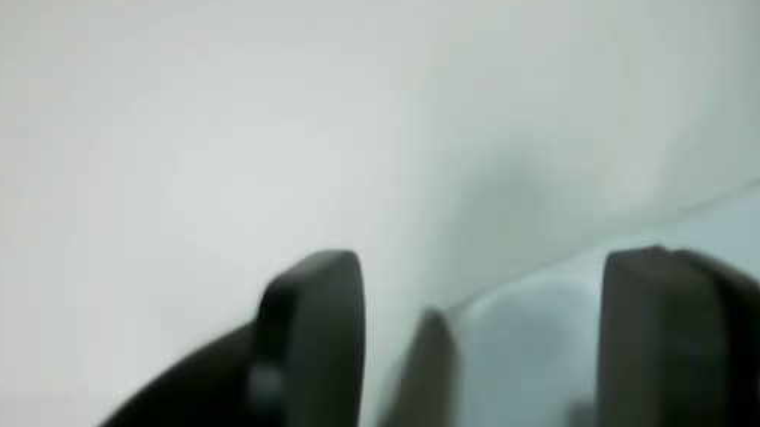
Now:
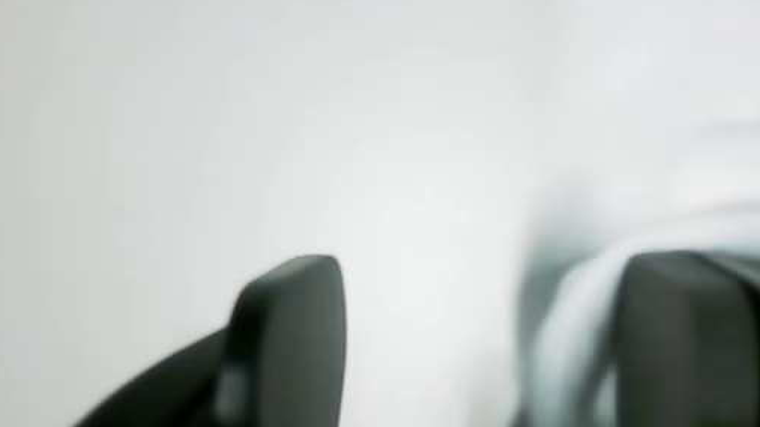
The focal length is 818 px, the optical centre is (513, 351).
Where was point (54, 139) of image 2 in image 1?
out of view
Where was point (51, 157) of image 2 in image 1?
out of view
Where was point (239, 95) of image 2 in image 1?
out of view
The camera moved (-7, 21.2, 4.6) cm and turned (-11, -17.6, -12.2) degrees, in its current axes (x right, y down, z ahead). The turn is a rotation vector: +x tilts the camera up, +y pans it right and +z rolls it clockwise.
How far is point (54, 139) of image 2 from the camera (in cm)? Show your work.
In image 1: out of view, so can't triangulate
Depth by eye ≈ 20.5 cm
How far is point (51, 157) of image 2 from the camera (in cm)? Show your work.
In image 1: out of view, so can't triangulate
Depth by eye ≈ 20.6 cm
